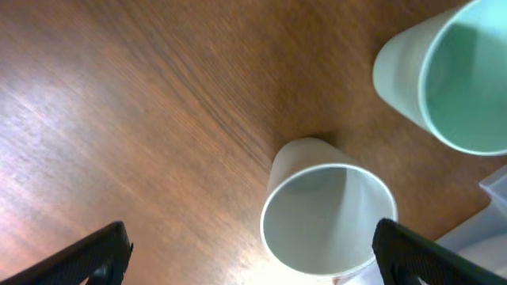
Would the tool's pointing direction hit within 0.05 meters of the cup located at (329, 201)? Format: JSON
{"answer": false}
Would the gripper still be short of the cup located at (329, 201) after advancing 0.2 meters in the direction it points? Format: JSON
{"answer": false}
